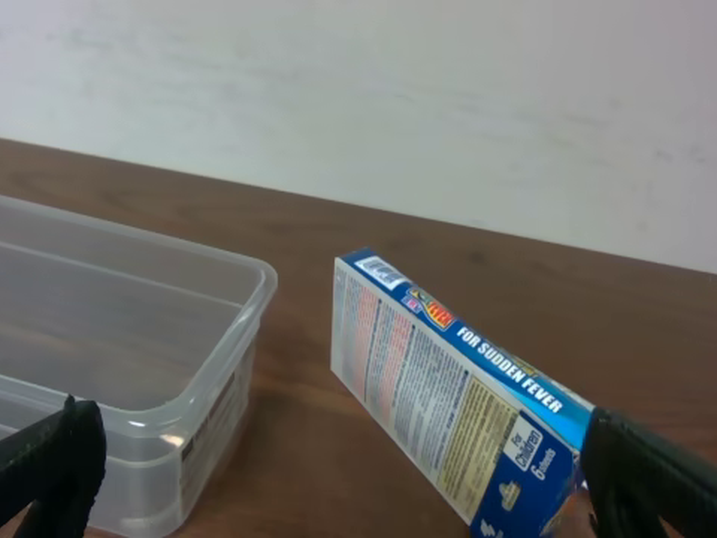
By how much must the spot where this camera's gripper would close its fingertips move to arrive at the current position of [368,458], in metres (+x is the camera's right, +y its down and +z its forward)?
(0.009, 0.081, 0.201)

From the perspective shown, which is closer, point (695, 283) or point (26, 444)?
point (26, 444)

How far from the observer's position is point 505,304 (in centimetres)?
47.5

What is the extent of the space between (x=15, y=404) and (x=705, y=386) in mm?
485

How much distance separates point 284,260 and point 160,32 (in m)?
0.314

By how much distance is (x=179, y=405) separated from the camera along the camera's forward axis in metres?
0.191

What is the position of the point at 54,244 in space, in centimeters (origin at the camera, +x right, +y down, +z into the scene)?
(-19.7, -1.6, 30.6)

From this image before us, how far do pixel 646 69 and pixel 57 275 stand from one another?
1.903 ft

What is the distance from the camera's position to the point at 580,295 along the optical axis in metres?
0.513

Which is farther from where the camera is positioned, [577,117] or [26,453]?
[577,117]

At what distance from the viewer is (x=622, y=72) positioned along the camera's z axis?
1.689 ft

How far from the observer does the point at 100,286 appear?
1.034 ft

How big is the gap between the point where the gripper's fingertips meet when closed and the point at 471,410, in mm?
160

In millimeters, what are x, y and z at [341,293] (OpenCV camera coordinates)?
(-11, 16, 310)

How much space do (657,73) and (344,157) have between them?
0.347 meters

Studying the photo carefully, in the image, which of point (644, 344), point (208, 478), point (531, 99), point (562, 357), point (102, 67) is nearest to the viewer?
point (208, 478)

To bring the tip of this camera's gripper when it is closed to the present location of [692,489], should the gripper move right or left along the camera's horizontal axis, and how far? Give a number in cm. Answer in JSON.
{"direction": "right", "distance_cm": 5.0}

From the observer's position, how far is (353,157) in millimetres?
593

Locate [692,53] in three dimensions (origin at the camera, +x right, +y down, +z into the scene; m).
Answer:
(0.340, -0.220, 0.500)

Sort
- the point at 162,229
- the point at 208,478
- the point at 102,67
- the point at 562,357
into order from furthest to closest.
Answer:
the point at 102,67 → the point at 162,229 → the point at 562,357 → the point at 208,478

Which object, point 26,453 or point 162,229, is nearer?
point 26,453

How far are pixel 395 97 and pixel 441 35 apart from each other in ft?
0.263

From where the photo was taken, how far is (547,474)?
0.212 metres

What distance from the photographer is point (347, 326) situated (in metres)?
0.318

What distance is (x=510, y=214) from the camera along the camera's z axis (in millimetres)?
605

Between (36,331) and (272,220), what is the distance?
269mm

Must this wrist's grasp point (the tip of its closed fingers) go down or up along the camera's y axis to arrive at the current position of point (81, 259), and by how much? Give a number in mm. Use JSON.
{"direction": "up", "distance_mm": 41}
